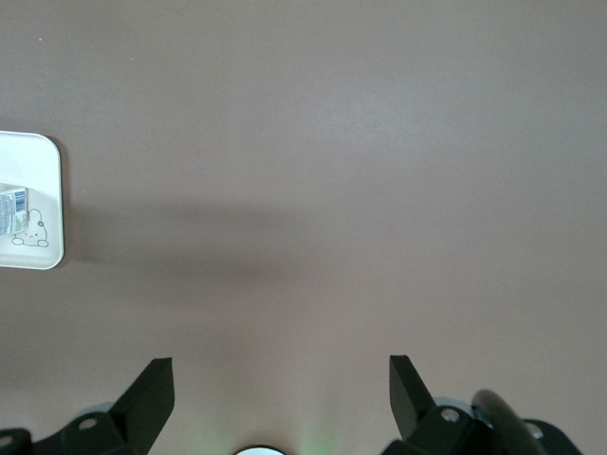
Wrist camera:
How far is the point @ [9, 209] from me, looking through this camera, in mm? Answer: 553
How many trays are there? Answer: There is one tray.
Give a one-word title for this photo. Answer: Tray
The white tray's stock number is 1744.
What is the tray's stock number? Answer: The tray's stock number is 1744.
Calculate the distance from point [241, 396] to the point @ [9, 209]. [mm] Answer: 483
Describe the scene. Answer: A mostly bare, grey-beige surface is seen from above, with a white tray partly in view at the left edge. A small box with printing on it rests on the tray, which also has a cartoon animal drawn on it. Black gripper fingers reach in from the bottom of the photo.
